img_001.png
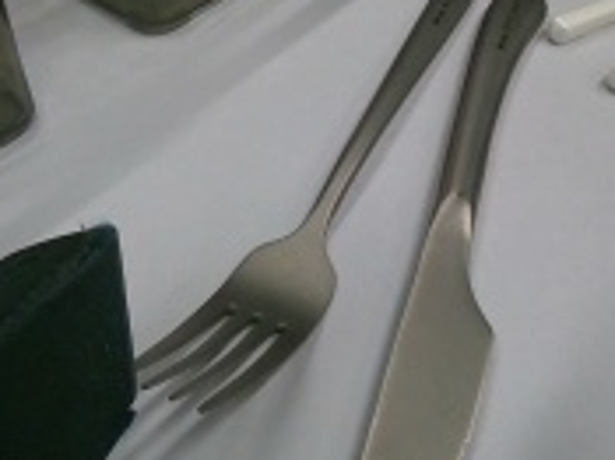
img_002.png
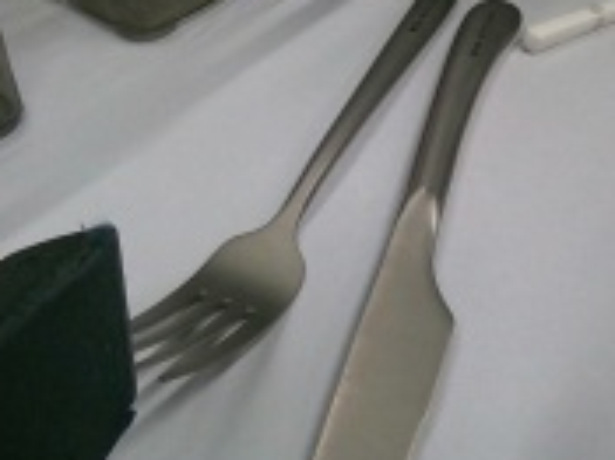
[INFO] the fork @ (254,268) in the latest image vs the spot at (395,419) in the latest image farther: the fork @ (254,268) in the latest image
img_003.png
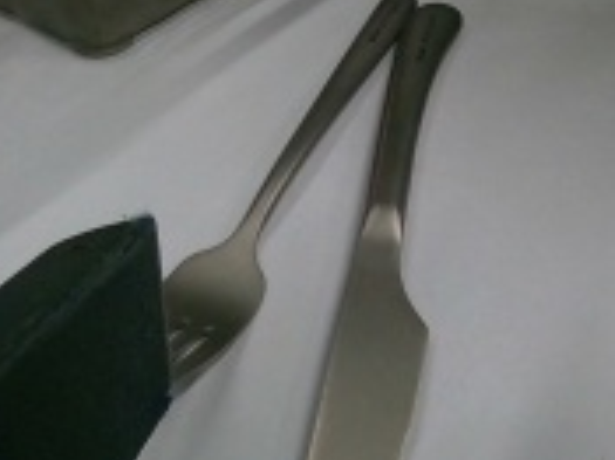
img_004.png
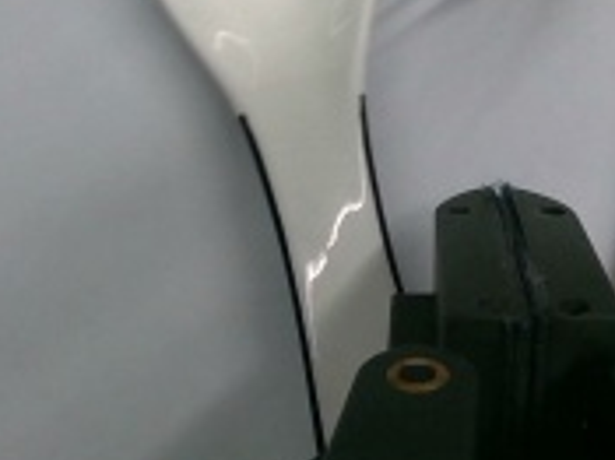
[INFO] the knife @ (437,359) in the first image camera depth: 6in
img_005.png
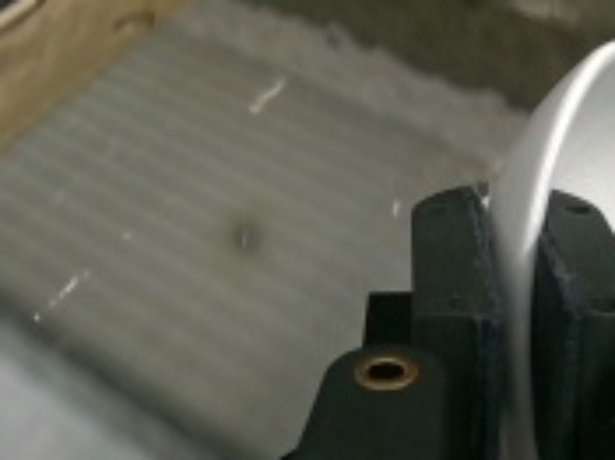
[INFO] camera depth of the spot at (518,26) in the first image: 9in
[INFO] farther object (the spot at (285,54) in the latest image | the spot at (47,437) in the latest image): the spot at (285,54) in the latest image
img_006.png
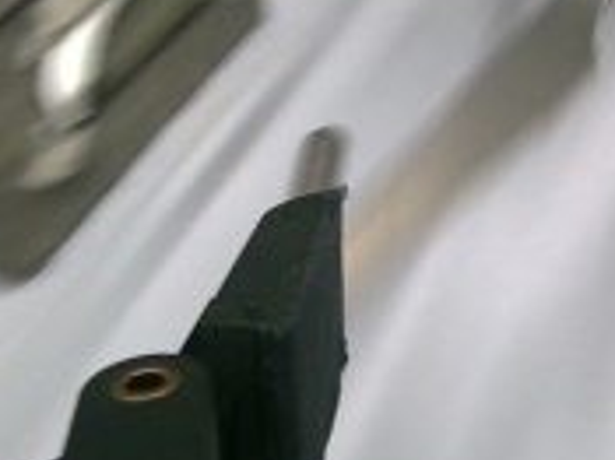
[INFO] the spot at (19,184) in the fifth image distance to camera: 12in
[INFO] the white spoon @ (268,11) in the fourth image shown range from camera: 5in
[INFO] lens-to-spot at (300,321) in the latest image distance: 3in
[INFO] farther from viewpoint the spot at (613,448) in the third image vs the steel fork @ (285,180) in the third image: the steel fork @ (285,180) in the third image
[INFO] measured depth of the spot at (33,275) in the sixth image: 9in
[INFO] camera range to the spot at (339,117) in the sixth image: 11in
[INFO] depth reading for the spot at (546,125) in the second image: 9in
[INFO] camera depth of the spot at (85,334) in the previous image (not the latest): 10in
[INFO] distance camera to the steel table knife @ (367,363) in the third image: 7in
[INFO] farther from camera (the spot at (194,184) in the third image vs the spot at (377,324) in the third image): the spot at (194,184) in the third image
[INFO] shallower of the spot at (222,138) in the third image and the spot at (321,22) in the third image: the spot at (222,138) in the third image
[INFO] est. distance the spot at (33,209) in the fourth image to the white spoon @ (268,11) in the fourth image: 2in
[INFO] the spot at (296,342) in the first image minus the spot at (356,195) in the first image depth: -1in
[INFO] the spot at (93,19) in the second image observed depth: 10in
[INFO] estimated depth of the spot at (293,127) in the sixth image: 11in
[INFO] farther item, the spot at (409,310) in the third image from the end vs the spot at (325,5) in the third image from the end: the spot at (325,5) in the third image from the end
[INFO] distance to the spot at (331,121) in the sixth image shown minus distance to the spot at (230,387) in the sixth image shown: 8in
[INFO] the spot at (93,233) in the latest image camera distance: 10in
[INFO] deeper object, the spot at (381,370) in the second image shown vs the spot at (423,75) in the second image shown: the spot at (423,75) in the second image shown
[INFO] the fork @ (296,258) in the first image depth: 7in
